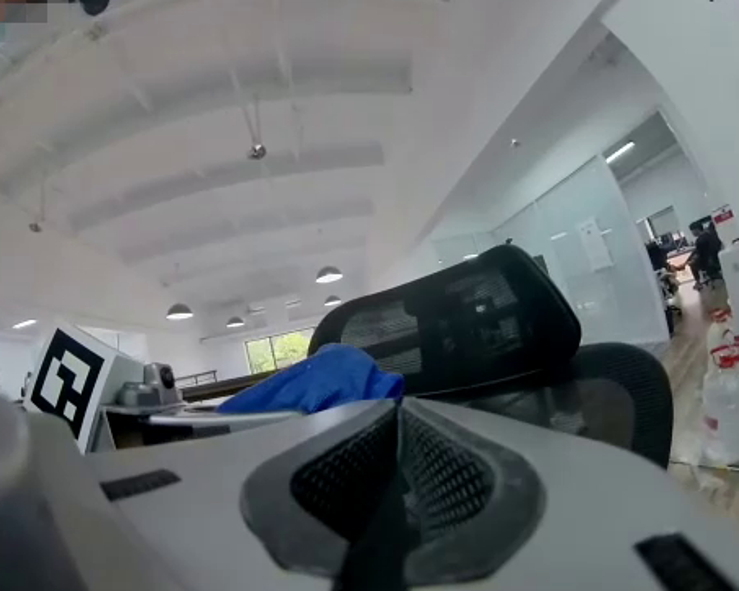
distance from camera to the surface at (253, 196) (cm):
364
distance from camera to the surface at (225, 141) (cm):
257
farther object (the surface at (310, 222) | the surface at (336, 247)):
surface at (336, 247)
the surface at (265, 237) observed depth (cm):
465
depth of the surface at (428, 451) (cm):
9
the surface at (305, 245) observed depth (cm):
529
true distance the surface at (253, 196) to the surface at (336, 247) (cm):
233
